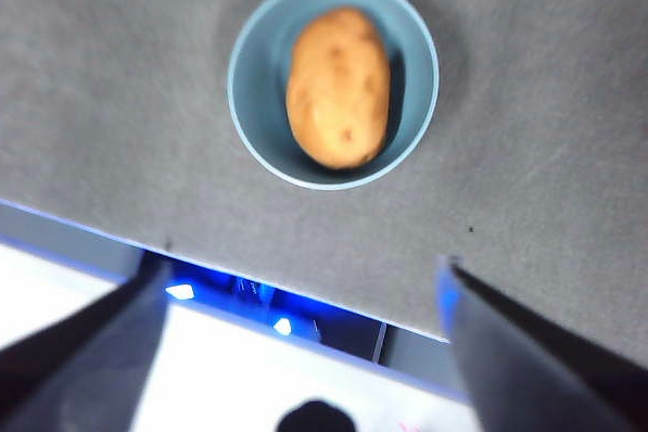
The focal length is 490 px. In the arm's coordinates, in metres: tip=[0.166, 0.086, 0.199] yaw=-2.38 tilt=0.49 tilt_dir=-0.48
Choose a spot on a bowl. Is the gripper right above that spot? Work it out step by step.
Bowl: at (252, 84)
Where the gripper would land: (356, 246)
Gap right in the image ≈ -0.062 m
Gap up in the image ≈ 0.100 m
Image right, in the arm's axes = (cos(yaw), sin(yaw)) = (cos(-2.38), sin(-2.38)) = (-0.724, -0.690)
Image up, in the arm's axes = (-sin(yaw), cos(yaw)) = (0.690, -0.724)
Move = gap right × image right + gap up × image up = -0.062 × (-0.724, -0.690) + 0.100 × (0.690, -0.724) = (0.114, -0.030) m
Target = tip + move = (0.166, 0.086) + (0.114, -0.030) = (0.280, 0.056) m
Length of the move = √(0.114² + (-0.030)²) = 0.118 m
Lined up (within 0.02 m)? 0.118 ≥ 0.02, so no
